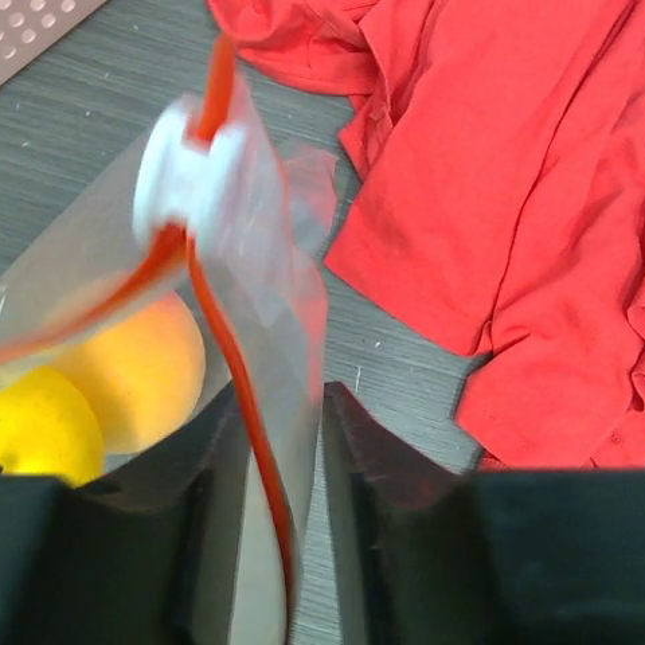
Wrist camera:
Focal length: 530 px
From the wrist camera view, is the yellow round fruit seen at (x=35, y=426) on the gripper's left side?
yes
